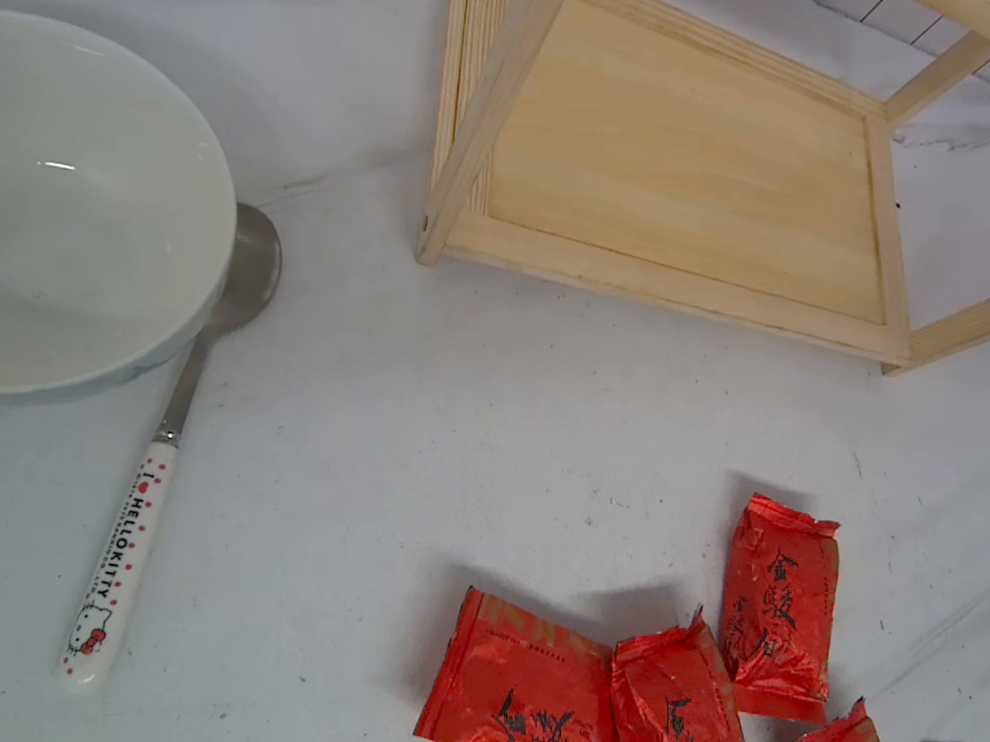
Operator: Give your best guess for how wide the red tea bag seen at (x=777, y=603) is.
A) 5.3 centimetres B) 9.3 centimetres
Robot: A
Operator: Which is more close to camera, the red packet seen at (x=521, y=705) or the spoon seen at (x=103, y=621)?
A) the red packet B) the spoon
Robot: B
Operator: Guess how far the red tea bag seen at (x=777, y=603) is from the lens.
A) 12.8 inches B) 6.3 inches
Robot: A
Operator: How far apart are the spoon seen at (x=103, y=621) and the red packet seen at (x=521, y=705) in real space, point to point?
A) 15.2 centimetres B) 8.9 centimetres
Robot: A
